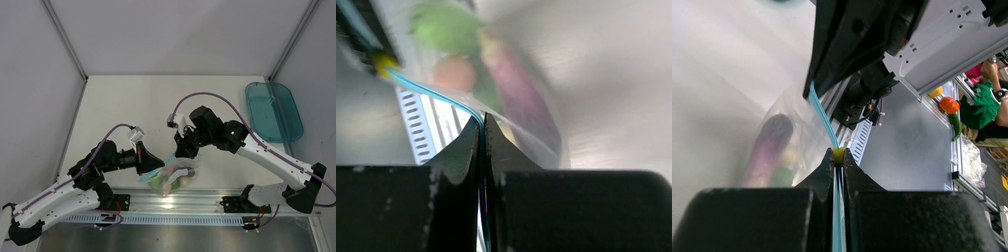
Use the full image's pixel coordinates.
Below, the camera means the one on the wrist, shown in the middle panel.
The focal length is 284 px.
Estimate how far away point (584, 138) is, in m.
0.363
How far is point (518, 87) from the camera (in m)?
0.381
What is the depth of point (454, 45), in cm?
40.8
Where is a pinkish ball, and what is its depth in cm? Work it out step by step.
Position in the image: (454, 73)
Edge pixels: (451, 87), (458, 57)
Size in the image = sqrt((458 - 451)^2 + (87 - 57)^2) = 31 px
Actual size ≈ 4.4 cm
Distance = focal length * actual size / size in the image = 284 * 4.4 / 31 = 40.3 cm
